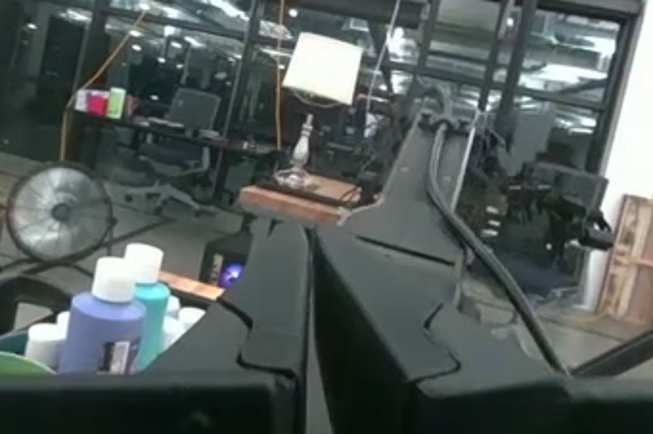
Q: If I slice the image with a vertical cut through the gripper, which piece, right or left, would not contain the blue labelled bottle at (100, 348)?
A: Right
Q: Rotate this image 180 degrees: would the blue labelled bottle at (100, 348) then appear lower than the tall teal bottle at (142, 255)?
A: No
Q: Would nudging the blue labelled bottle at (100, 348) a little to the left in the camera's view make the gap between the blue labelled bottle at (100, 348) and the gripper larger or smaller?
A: Larger
